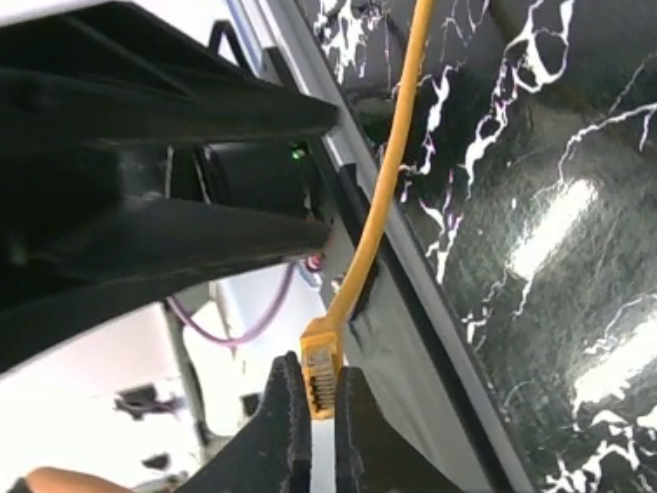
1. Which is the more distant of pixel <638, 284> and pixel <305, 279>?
pixel <305, 279>
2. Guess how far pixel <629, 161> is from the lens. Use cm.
Roughly 20.4 cm.
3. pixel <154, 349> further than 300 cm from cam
no
